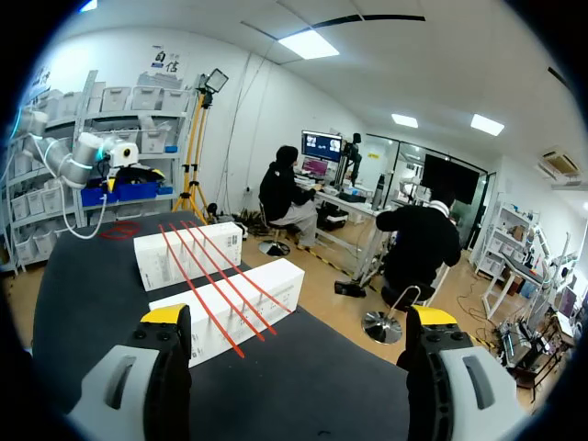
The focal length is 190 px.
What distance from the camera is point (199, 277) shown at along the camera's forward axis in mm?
429

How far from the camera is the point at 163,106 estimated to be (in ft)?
4.054

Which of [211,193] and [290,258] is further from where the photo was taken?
[211,193]

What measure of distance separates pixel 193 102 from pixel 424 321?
2180 millimetres

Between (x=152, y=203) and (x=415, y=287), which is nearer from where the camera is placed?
(x=415, y=287)

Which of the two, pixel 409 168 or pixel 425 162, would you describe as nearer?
pixel 425 162

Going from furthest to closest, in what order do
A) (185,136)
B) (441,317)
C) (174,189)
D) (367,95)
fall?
(367,95) > (174,189) > (185,136) > (441,317)

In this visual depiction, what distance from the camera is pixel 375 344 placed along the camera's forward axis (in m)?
1.155

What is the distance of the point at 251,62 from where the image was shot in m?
2.041

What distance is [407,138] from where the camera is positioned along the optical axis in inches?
185.75

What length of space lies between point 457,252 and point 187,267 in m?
1.418

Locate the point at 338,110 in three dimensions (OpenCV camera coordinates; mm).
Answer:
(953, -2748, 4026)

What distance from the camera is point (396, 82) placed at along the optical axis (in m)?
2.052

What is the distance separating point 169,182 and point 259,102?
1.762 metres

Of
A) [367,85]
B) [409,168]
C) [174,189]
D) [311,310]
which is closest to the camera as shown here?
[311,310]

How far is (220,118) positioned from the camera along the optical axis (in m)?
2.144

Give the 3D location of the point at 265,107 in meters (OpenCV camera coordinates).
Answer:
(-0.520, -1.841, 2.630)

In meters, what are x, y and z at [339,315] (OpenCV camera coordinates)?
(0.328, 0.735, 1.427)

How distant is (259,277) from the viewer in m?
0.324

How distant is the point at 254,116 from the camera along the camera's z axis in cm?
254.9

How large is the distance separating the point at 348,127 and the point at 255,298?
5.304m

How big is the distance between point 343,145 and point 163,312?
2.511 meters

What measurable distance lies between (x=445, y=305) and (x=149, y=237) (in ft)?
8.479
